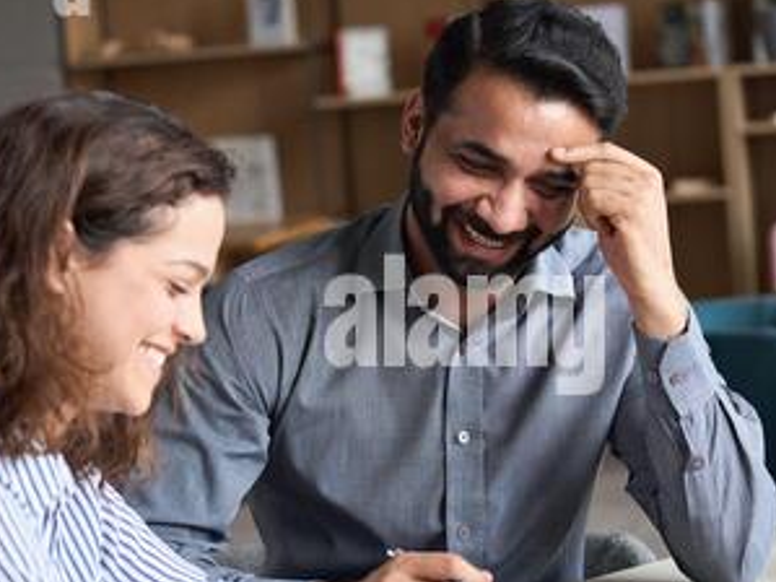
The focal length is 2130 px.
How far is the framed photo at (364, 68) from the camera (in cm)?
813.3
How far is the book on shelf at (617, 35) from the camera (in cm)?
794.9
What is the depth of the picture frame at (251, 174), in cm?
840.6
